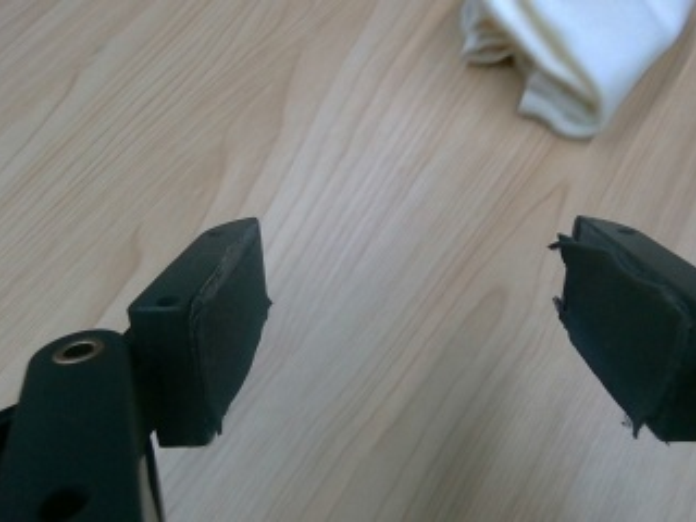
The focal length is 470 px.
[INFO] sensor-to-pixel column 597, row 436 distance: 5.1 inches
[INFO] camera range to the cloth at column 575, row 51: 6.4 inches
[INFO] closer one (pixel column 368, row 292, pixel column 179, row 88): pixel column 368, row 292
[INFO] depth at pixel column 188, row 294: 2.7 inches
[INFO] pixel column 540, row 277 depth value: 6.1 inches
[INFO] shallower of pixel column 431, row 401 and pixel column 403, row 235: pixel column 431, row 401
